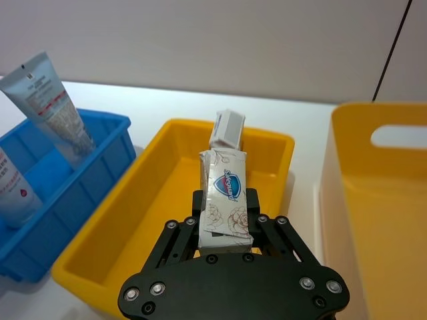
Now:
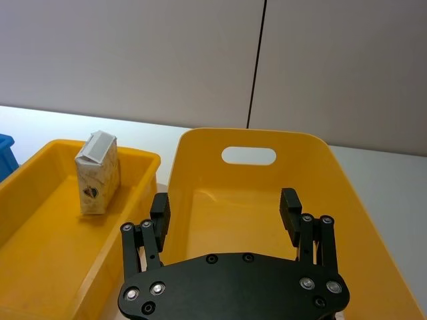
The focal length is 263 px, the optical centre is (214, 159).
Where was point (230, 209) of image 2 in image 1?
[378, 204]
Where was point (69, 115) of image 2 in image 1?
[169, 92]
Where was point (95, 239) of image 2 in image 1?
hidden
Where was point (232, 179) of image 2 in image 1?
[380, 166]
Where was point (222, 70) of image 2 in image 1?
[364, 25]
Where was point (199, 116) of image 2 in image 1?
[319, 87]
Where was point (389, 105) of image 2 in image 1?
out of view
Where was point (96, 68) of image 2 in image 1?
[202, 37]
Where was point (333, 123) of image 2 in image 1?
out of view
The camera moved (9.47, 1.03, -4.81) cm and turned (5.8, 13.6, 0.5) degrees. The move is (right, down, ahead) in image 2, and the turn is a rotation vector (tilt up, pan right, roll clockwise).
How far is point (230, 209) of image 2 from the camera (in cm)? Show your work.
Match in image 1: (378, 204)
Lens distortion: small
Corrected for the turn = (378, 204) rotated by (-5.8, -13.6, -0.5) degrees = (304, 225)
Shift in x = 304 - 230 = 74 px
Pixels from centre = 304 - 214 = 90 px
Depth = (focal length · move right - pixels from centre · move ahead) / shift = (263 · 9.47 - 90 · (-4.81)) / 74 = (2490.61 - (-432.9)) / 74 = 2923.51 / 74 = 39.5 cm
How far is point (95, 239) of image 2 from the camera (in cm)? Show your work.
Match in image 1: hidden, so can't triangulate
Depth ≈ 33.1 cm
